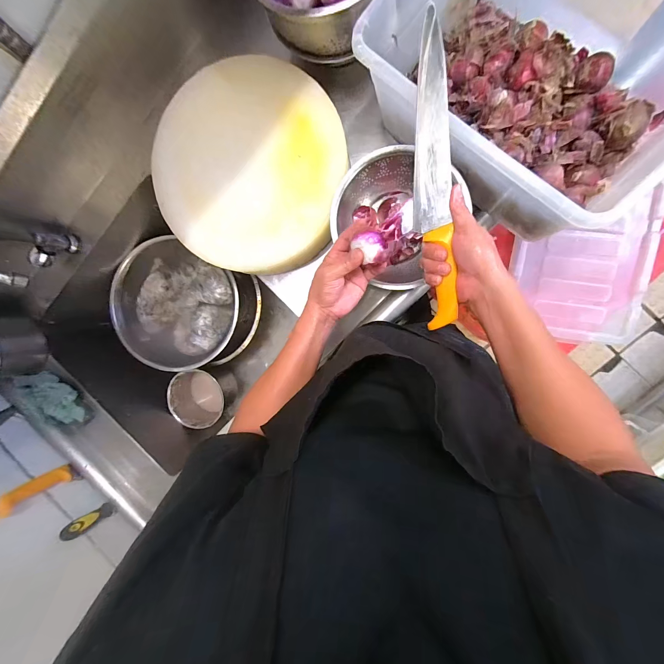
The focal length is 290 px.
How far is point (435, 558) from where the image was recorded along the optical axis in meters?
0.181

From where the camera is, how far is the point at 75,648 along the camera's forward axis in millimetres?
154

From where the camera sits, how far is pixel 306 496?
0.680ft

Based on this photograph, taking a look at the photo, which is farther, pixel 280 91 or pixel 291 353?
pixel 280 91

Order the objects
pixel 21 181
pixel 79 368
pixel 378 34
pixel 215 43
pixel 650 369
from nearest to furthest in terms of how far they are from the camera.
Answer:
1. pixel 378 34
2. pixel 21 181
3. pixel 215 43
4. pixel 79 368
5. pixel 650 369

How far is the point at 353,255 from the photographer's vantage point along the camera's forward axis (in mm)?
405

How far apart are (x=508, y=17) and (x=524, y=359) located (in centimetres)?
58.3

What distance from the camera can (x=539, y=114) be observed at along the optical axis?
0.437 metres

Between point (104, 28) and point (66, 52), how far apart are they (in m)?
0.078

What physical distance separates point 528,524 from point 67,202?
886mm

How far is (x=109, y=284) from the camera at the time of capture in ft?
2.443

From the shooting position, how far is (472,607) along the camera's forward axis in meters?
0.161

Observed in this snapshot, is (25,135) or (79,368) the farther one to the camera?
(79,368)

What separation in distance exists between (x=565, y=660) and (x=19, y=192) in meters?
0.884

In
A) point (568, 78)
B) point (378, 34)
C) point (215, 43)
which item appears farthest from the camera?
point (215, 43)

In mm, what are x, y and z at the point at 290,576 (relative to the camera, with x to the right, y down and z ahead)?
(-23, 138, 166)

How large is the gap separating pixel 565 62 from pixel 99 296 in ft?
3.442

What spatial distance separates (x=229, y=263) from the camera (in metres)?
0.563

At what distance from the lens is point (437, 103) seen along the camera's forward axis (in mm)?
354

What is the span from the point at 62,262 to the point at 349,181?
762mm

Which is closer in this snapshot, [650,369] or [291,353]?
[291,353]

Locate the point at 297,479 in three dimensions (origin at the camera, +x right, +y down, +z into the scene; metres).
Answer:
(-0.026, 0.110, 0.219)

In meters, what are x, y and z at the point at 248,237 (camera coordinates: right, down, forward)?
(-0.156, -0.177, 0.548)
